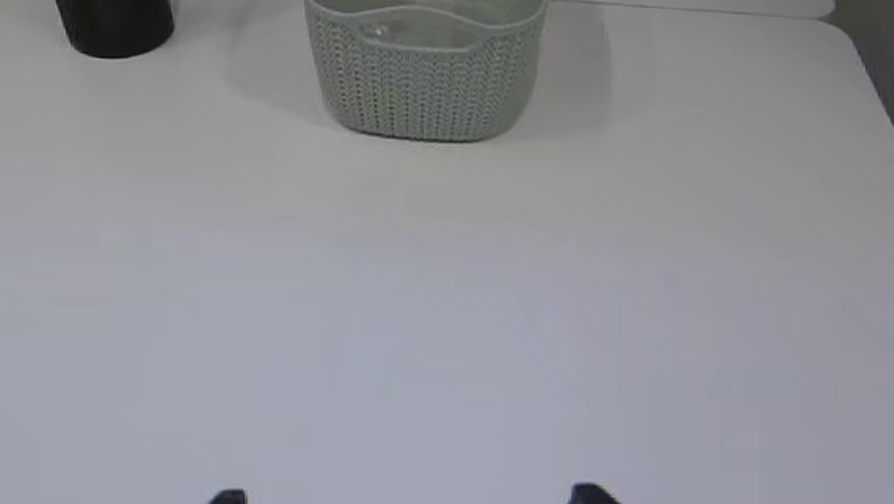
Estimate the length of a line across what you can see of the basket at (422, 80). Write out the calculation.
Physical span: about 14.0 cm
Edge pixels: (317, 71), (535, 71)
Span in the image = 535 - 317 = 218 px
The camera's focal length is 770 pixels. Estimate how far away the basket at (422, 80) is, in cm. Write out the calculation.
Depth = focal length * physical span / span in the image = 770 * 14.0 / 218 = 49.4 cm
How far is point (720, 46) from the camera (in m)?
0.60
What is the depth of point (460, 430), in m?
0.39
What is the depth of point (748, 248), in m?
0.47
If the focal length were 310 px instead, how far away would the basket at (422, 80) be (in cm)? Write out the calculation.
Depth = focal length * physical span / span in the image = 310 * 14.0 / 218 = 19.9 cm
